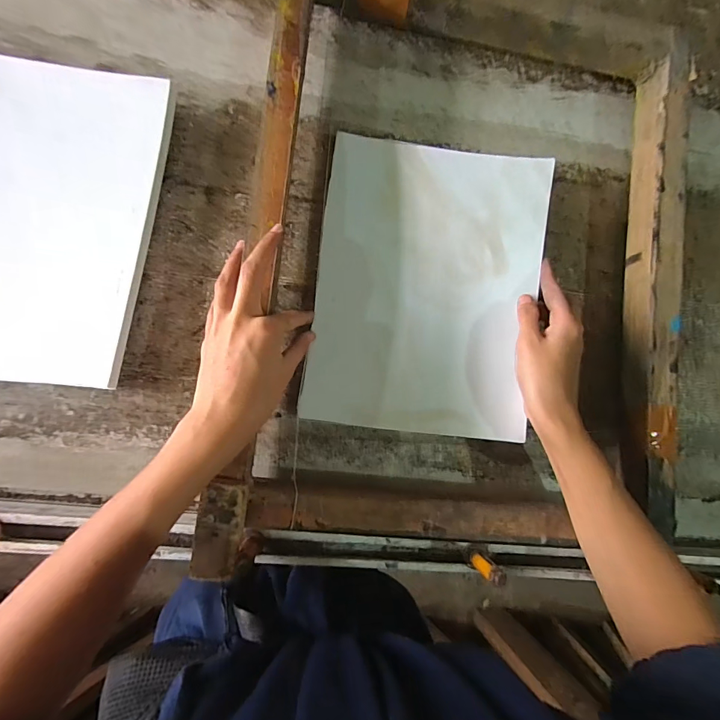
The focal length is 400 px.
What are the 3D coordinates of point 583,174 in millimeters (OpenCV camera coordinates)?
(239, -199, 424)

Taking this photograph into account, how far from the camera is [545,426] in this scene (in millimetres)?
322

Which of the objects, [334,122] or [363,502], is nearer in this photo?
[363,502]

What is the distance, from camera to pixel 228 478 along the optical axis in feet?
0.98

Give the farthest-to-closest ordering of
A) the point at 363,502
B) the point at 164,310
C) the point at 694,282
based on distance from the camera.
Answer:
1. the point at 694,282
2. the point at 164,310
3. the point at 363,502

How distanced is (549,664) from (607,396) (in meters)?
0.95

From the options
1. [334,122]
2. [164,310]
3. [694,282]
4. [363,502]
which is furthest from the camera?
[694,282]

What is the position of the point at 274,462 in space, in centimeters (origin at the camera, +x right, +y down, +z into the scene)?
(-7.7, 9.2, 35.6)

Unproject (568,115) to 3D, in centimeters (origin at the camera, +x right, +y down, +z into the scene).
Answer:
(22.6, -26.4, 42.7)

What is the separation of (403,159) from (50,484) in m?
0.42

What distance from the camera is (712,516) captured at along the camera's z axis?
1.358ft

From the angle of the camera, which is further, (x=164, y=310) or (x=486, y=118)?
(x=486, y=118)

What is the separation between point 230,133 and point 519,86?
0.31 m

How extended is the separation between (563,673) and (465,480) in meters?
0.95

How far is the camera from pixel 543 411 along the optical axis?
1.044 ft

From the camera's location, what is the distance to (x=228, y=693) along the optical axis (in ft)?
0.74

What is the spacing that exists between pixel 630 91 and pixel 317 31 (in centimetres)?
34.7

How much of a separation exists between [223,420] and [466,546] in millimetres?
230

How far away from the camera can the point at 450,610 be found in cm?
124.1

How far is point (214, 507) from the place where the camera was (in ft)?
0.94

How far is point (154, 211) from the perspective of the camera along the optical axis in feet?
1.14

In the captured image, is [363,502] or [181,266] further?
[181,266]

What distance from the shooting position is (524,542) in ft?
1.09
